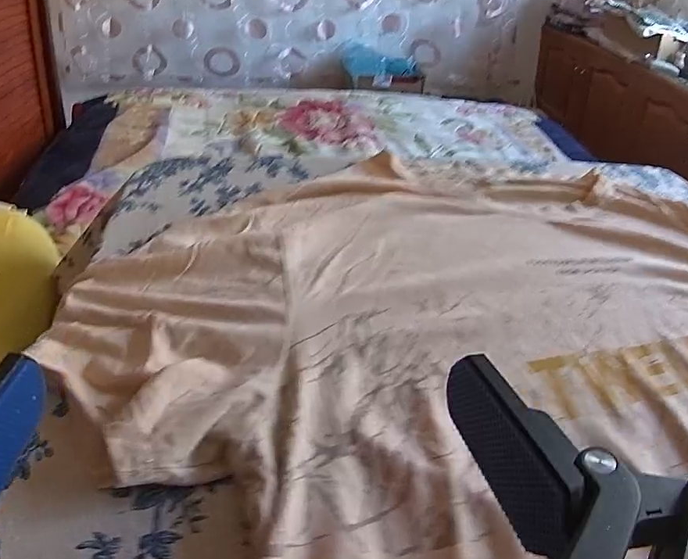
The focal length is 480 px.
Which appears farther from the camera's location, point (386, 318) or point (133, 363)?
point (386, 318)

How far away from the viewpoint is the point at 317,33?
1944mm

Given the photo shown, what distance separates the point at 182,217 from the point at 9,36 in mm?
915

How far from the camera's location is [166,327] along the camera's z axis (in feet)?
0.83

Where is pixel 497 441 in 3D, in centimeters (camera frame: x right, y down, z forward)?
(3.2, 3.3, 9.2)

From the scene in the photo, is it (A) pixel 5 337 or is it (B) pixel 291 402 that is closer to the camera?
(B) pixel 291 402

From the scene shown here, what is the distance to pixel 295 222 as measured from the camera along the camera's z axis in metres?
0.35

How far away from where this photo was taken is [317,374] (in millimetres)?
247

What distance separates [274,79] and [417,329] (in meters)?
2.02

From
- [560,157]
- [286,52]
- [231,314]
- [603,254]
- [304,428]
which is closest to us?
[304,428]

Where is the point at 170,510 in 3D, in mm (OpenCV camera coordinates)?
(-68, 100, 177)

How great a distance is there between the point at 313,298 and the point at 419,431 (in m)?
0.11

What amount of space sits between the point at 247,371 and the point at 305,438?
0.05 m

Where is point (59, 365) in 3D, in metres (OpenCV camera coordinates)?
(-0.145, 0.049, 0.217)

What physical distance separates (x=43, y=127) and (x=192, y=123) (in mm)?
412

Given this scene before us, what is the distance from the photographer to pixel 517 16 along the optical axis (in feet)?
6.55

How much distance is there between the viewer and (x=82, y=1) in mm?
1624

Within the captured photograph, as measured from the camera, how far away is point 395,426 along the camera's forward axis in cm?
22.5

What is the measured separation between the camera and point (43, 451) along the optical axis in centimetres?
18.3

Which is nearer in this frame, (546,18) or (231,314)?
(231,314)

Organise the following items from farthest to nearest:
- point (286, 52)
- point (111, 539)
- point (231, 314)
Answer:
point (286, 52)
point (231, 314)
point (111, 539)

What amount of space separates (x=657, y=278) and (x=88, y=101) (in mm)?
1447

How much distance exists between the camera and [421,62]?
2.08 meters
